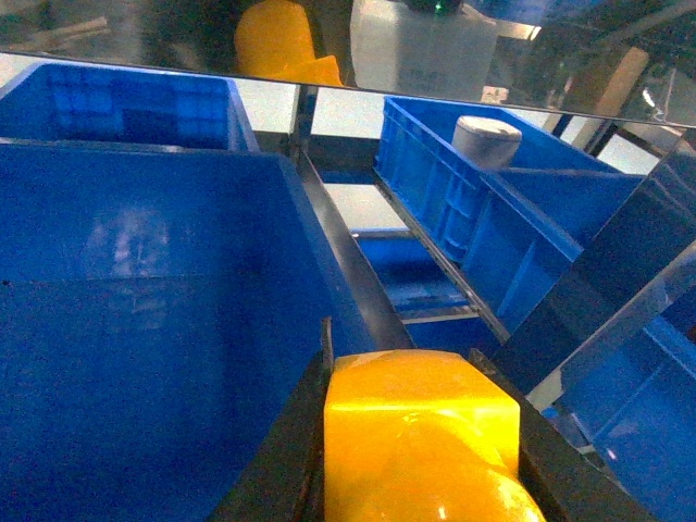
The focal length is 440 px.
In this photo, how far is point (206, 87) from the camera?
2.739ft

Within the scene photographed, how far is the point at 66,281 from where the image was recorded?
0.516 metres

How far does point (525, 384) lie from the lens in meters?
0.308

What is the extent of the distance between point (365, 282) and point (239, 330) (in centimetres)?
17.8

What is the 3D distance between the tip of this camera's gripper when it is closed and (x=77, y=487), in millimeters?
374

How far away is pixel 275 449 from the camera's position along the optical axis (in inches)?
2.61

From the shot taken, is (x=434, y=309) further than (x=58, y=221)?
Yes

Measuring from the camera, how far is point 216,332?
1.644 feet

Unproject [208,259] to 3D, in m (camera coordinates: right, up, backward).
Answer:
(-0.188, 0.016, -0.558)

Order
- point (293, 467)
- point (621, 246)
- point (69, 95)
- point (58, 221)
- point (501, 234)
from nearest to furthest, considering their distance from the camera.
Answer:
point (293, 467) < point (621, 246) < point (58, 221) < point (501, 234) < point (69, 95)

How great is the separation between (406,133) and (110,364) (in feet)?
2.214

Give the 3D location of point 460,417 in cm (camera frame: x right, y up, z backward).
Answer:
(1.7, -2.3, -6.9)

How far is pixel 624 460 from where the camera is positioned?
0.442 m

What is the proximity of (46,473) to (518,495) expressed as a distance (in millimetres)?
423

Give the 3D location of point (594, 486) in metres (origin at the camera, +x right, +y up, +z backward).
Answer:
(0.035, -0.031, -0.063)

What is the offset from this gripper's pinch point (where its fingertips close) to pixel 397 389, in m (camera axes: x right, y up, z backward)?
(-0.001, 0.002, 0.023)

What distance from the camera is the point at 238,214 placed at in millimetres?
534

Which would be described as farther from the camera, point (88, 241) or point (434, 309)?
point (434, 309)

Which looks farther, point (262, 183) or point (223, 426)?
point (262, 183)

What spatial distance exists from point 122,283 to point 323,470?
1.761ft

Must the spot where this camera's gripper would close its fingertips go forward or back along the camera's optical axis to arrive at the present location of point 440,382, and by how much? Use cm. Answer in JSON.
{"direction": "back", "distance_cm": 2.3}

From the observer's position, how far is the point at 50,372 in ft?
1.388

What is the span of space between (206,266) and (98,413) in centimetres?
21.7

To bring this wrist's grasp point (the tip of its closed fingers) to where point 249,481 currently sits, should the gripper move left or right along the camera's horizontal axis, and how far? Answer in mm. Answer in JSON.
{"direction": "left", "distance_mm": 24}

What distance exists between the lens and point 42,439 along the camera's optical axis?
374 millimetres

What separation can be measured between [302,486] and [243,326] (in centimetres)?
46.8

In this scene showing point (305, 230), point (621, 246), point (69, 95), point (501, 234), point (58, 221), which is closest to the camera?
point (621, 246)
